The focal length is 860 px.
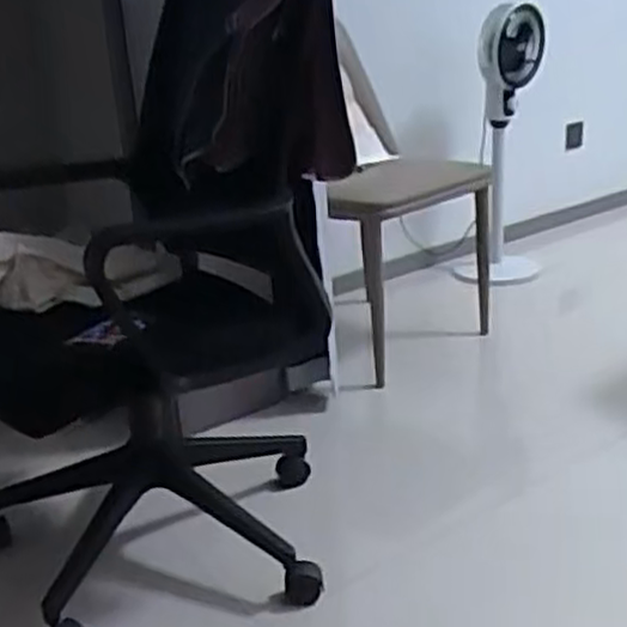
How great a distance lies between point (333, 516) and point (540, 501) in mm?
510

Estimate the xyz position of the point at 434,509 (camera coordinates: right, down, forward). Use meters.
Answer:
(0.303, 0.488, 2.134)

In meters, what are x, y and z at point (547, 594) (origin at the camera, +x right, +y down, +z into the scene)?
(0.545, 0.653, 1.990)

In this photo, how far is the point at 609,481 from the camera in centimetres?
189.6

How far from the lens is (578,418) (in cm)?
186.8

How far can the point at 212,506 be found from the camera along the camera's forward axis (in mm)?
1333

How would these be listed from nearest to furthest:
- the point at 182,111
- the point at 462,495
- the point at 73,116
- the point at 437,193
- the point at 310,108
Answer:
the point at 310,108
the point at 182,111
the point at 73,116
the point at 437,193
the point at 462,495

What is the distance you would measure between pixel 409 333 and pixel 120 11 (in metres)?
1.151

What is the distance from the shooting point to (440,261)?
2.538m

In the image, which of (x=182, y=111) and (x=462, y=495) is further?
(x=462, y=495)

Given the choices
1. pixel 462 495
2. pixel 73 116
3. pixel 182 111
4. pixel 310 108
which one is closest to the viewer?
pixel 310 108

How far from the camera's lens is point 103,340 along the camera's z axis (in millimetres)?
1118

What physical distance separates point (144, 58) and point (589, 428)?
1.193 m

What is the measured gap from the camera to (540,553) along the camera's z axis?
1.996 m

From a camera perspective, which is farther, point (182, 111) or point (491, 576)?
point (491, 576)

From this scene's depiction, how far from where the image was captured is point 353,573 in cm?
213.3

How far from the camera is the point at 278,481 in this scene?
1584 millimetres

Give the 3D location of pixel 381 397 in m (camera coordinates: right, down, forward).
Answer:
(0.171, 0.214, 2.170)

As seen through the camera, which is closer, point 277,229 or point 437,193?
point 277,229

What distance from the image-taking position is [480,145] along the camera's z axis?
262.2 cm

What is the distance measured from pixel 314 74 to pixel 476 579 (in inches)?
55.16

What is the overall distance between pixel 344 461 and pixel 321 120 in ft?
3.854

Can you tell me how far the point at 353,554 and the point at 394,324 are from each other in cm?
59.7
